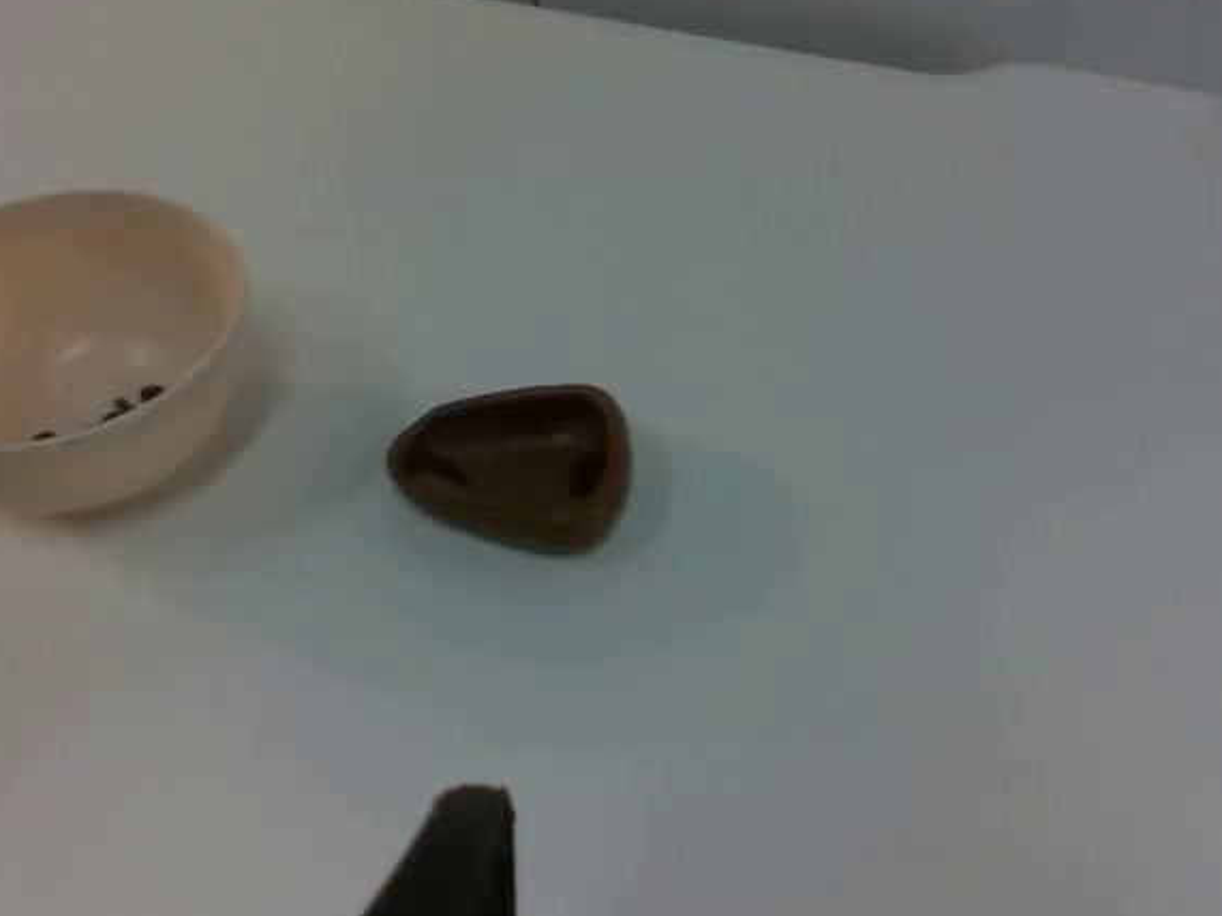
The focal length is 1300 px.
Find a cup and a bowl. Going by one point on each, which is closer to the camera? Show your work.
Cup: at (527, 516), depth ≈ 48.2 cm
Bowl: at (16, 324), depth ≈ 54.6 cm
Depths: 48.2 < 54.6
Closer: cup
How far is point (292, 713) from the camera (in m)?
0.452
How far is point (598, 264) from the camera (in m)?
0.608
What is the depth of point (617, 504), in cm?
48.5
